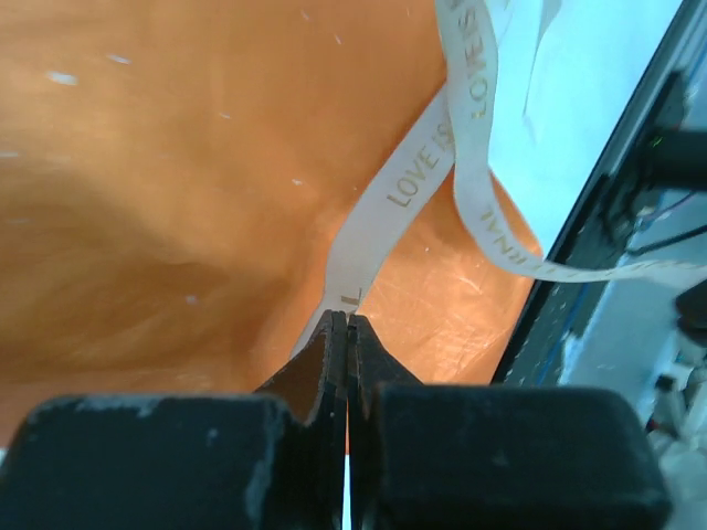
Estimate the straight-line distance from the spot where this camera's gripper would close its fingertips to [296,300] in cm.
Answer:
2.9

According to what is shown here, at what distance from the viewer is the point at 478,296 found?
0.237 m

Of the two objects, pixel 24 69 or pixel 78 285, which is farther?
pixel 78 285

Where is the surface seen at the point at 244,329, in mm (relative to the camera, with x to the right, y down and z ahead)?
(-39, 22, 154)

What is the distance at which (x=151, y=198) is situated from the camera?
0.119 metres

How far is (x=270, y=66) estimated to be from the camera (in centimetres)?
13.7

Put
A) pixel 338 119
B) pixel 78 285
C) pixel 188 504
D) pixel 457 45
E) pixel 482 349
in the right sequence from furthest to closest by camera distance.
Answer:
pixel 482 349, pixel 457 45, pixel 338 119, pixel 78 285, pixel 188 504

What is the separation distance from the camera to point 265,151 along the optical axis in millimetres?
144

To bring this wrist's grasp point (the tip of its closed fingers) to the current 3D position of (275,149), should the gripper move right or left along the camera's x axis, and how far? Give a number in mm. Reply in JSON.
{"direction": "left", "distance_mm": 23}

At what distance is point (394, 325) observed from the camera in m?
0.209

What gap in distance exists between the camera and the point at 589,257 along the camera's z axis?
43.2 cm

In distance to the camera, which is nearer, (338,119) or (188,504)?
(188,504)

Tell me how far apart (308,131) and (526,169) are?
0.220m

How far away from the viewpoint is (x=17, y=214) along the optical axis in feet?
0.311

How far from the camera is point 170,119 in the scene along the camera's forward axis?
117mm

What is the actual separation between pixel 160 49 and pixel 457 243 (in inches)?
6.27

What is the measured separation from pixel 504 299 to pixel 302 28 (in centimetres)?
17.7

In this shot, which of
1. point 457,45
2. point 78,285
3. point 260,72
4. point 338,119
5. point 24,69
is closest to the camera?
point 24,69

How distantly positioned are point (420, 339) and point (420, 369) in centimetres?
1.6

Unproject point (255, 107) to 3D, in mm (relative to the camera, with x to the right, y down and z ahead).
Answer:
(-31, -51, 137)

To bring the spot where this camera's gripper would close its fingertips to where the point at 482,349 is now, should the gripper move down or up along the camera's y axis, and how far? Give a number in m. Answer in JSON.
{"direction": "down", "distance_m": 0.029}

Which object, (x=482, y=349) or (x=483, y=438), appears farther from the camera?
(x=482, y=349)

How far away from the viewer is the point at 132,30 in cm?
10.3

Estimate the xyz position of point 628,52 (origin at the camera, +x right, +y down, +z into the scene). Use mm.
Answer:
(246, -193, 385)

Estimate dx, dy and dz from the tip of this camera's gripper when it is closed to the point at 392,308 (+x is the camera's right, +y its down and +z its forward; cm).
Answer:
(2.2, 0.1, 5.8)

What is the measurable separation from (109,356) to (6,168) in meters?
0.056

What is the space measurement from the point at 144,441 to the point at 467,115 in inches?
8.00
